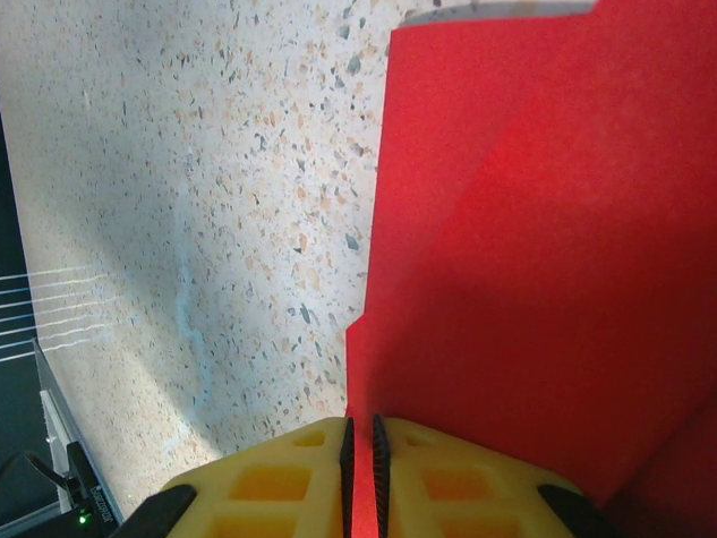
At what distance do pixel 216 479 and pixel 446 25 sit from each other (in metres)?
0.08

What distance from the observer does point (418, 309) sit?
7.8cm

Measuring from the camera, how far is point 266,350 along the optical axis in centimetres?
13.0

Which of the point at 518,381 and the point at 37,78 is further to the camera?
the point at 37,78

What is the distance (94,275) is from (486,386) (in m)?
0.27

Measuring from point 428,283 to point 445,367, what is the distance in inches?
0.58

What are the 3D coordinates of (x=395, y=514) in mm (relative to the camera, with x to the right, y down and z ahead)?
(5, 34, 60)

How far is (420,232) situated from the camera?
7.7 cm

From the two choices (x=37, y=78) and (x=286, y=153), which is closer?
(x=286, y=153)

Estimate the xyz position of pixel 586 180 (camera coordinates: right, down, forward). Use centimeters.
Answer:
(2.8, -1.1, 5.5)

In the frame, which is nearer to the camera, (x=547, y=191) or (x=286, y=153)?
(x=547, y=191)

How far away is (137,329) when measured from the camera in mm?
224

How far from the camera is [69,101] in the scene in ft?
0.82

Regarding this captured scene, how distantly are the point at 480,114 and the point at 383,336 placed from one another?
0.04m

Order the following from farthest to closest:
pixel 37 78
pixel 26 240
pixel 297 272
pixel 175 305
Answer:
pixel 26 240 > pixel 37 78 > pixel 175 305 > pixel 297 272

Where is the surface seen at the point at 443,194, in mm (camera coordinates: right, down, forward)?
(14, -12, 72)

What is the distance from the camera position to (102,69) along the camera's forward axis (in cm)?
19.9

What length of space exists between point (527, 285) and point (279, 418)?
0.09 meters

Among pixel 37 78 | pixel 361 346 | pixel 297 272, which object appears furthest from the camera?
pixel 37 78

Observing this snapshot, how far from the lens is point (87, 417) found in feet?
1.25

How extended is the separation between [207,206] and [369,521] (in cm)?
10.2

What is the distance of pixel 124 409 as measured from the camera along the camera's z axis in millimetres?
275

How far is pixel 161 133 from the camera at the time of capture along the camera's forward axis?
16.1 centimetres
